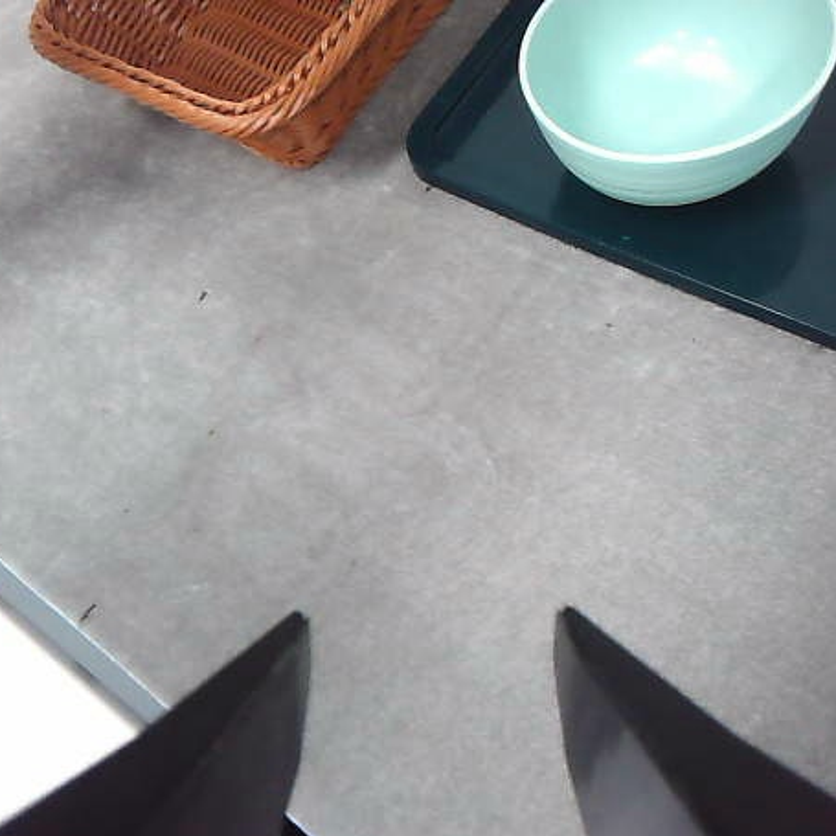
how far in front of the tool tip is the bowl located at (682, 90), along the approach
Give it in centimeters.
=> 30.0 cm
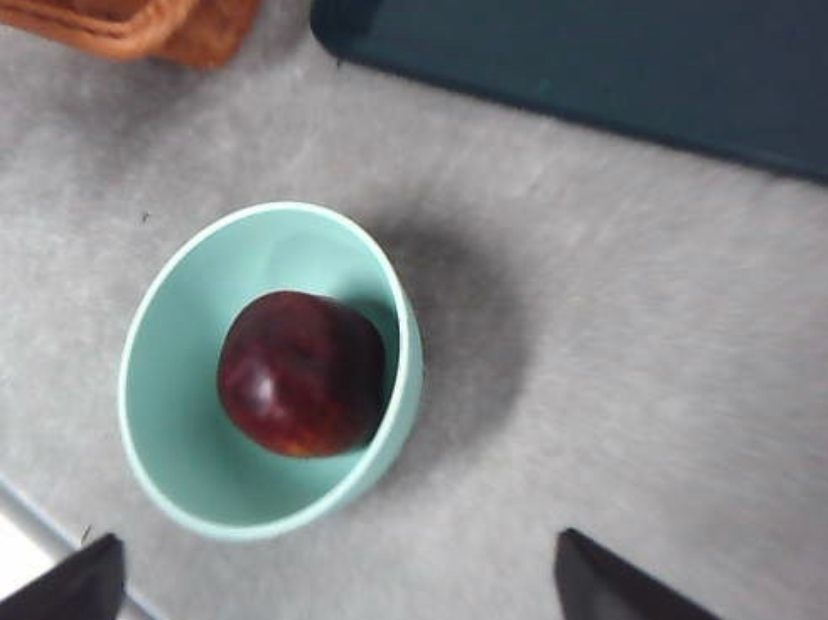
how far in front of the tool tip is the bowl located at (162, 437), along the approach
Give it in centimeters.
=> 15.6 cm
